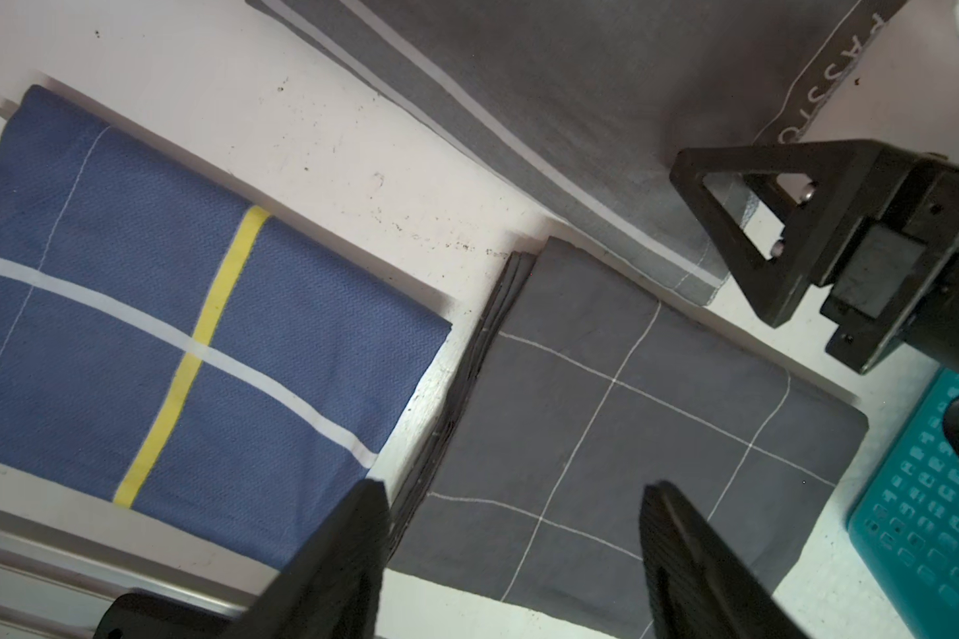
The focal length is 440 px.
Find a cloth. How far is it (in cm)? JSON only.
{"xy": [152, 352], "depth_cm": 21.9}
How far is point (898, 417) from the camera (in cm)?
29.8
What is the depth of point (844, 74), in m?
0.232
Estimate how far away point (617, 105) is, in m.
0.220
